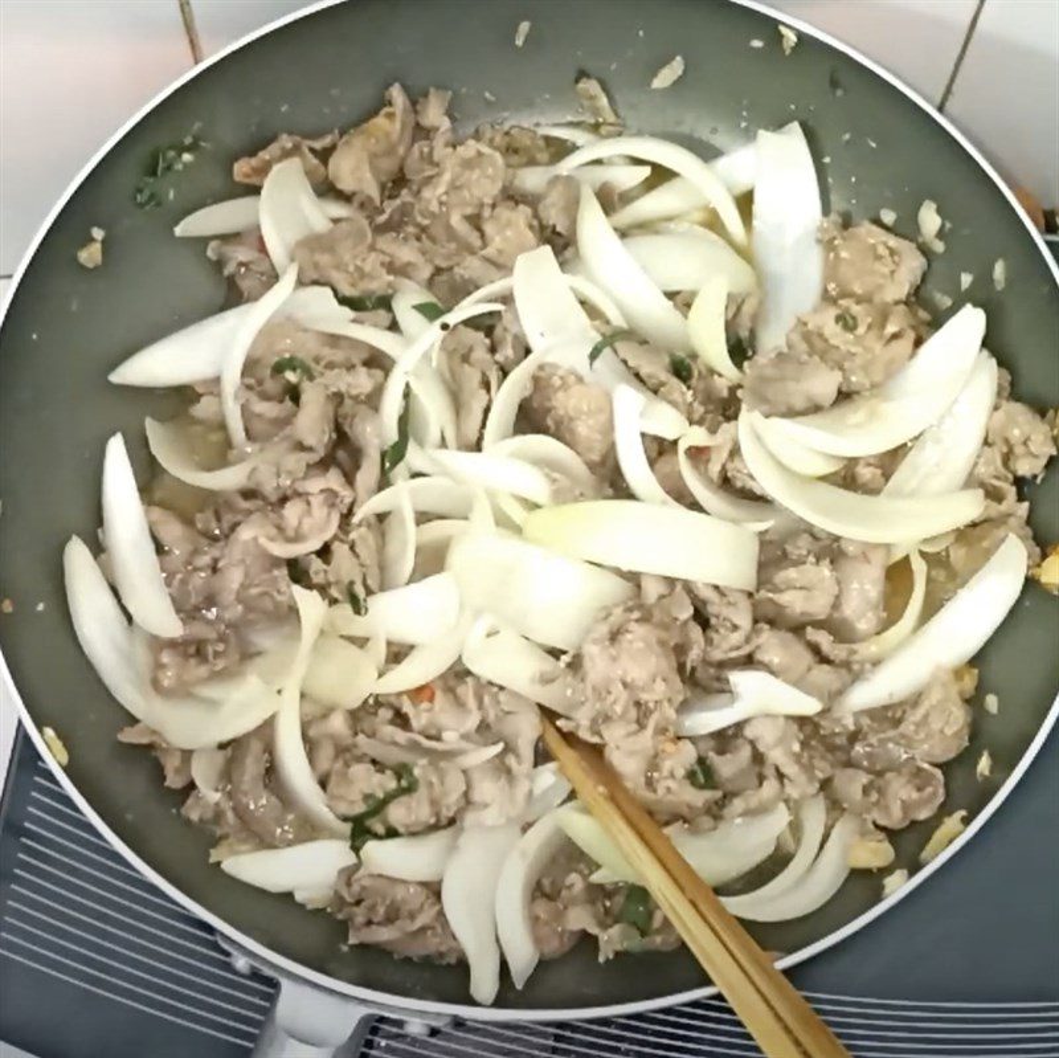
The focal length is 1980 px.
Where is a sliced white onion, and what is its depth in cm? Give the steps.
Position in the image: (853, 505)
Opposite edges: (747, 465), (972, 521)
Size in pixels = sqrt((972 - 747)^2 + (521 - 465)^2) = 232 px
Physical size ≈ 6.2 cm
Depth = focal length * physical size / size in pixels = 1980 * 6.2 / 232 = 52.9 cm
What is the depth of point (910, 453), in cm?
54.7
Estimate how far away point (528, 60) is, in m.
0.570
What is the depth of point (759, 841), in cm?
53.0
